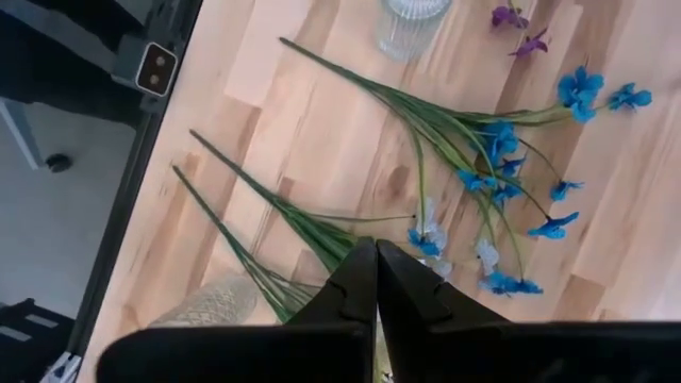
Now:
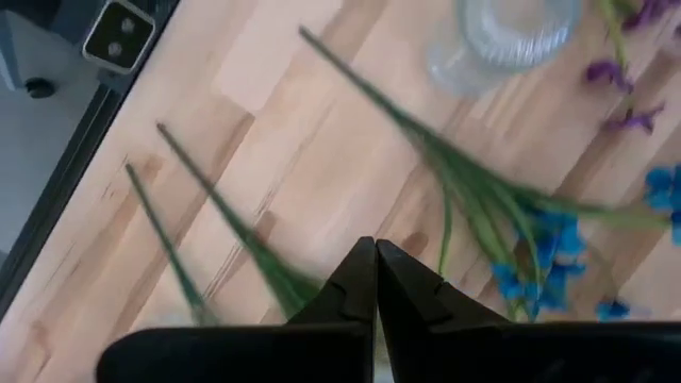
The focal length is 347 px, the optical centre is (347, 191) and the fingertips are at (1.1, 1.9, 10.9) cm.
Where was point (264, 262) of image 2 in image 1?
[291, 216]
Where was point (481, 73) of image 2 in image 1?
[413, 34]
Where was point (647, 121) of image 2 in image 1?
[541, 43]
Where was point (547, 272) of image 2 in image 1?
[501, 169]
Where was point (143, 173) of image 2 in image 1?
[185, 170]
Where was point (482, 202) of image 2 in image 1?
[439, 131]
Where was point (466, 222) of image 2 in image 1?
[433, 148]
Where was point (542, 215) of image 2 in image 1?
[484, 126]
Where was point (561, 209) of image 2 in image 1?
[498, 118]
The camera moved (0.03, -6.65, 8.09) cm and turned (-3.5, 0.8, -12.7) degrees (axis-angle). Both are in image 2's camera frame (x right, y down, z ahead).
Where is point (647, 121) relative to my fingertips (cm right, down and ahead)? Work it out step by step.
Same point in image 1: (541, 43)
Lens distortion: small
Corrected for the turn = (541, 43) rotated by (3.5, -0.8, 12.7) degrees = (570, 66)
Shift in x = 570 - 647 = -77 px
Pixels from centre = 570 - 347 = 223 px
Depth = (focal length · move right - pixels from centre · move ahead) / shift = (347 · 0.03 - 223 · 8.09) / (-77) = (10.41 - 1804.07) / (-77) = -1793.66 / (-77) = 23.3 cm
Right of the camera ≈ 20.5 cm
Down from the camera ≈ -4.8 cm
Offset = (right, down, depth) - fingertips = (20.5, -4.8, 23.3) - (1.1, 1.9, 10.9) = (19.4, -6.7, 12.4) cm
Between the fingers? no
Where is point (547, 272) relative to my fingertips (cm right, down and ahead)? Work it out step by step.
Same point in image 1: (501, 169)
Lens distortion: small
Corrected for the turn = (501, 169) rotated by (3.5, -0.8, 12.7) degrees = (499, 182)
Shift in y = 182 - 272 = -90 px
Pixels from centre = 182 - 191 = -9 px
Depth = (focal length · move down - pixels from centre · move ahead) / shift = (347 · (-6.65) - (-9) · 8.09) / (-90) = (-2307.55 - (-72.81)) / (-90) = -2234.74 / (-90) = 24.8 cm
Right of the camera ≈ 14.4 cm
Down from the camera ≈ 5.9 cm
Offset = (right, down, depth) - fingertips = (14.4, 5.9, 24.8) - (1.1, 1.9, 10.9) = (13.3, 4.0, 13.9) cm
Between the fingers? no
